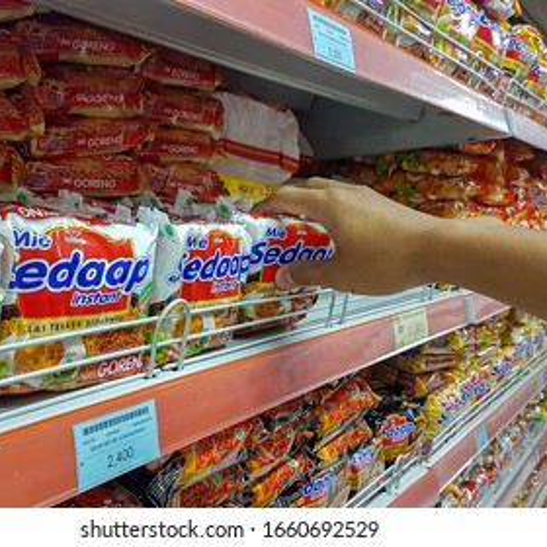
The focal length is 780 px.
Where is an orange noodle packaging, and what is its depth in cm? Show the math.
Location: (73, 297)
Edges: (47, 389), (94, 217)
Size in the image = √((94 − 47)² + (389 − 217)²) = 178 px
Real size ≈ 11.4 cm
Depth = focal length × real size ÷ size in the image = 780 × 11.4 ÷ 178 = 50.0 cm
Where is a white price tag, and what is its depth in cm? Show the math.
Location: (116, 444)
Edges: (79, 469), (155, 417)
Size in the image = √((155 − 79)² + (469 − 417)²) = 92 px
Real size ≈ 5.8 cm
Depth = focal length × real size ÷ size in the image = 780 × 5.8 ÷ 92 = 49.2 cm
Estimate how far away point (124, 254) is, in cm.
51.8
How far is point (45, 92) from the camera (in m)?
0.599
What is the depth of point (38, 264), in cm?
48.0
